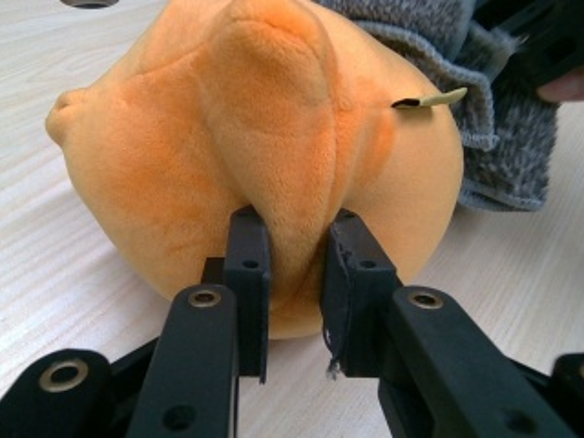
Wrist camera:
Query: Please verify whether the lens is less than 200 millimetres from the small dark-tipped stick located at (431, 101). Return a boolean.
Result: True
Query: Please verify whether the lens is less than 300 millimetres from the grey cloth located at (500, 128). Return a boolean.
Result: True
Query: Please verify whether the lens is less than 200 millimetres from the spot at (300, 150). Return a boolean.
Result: True
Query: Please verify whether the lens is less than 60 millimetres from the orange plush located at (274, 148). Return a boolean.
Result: False
